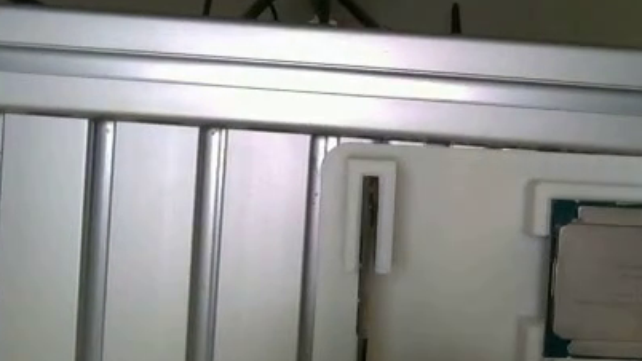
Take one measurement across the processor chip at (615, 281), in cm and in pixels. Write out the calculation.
Real size: about 5.0 cm
Endpoints: (612, 358), (620, 203)
Apparent size = sqrt((620 - 612)^2 + (358 - 203)^2) = 155 px
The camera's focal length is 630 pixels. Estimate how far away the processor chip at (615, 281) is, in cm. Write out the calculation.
Depth = focal length * real size / apparent size = 630 * 5.0 / 155 = 20.3 cm
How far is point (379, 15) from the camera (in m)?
1.057
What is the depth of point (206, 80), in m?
0.222
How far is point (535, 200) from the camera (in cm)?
20.7
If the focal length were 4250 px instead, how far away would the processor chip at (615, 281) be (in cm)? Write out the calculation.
Depth = focal length * real size / apparent size = 4250 * 5.0 / 155 = 137.1 cm
